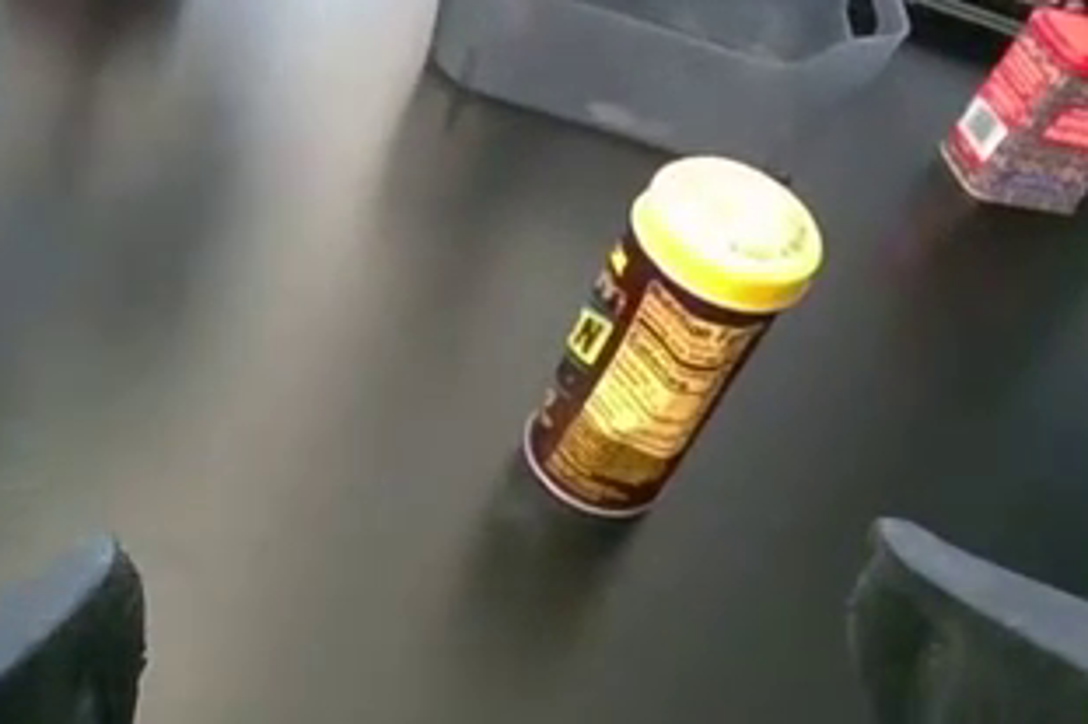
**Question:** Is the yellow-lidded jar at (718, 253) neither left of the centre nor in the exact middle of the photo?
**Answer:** Yes

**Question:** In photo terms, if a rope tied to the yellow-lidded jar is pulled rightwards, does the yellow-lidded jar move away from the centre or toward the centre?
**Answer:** Away from the centre

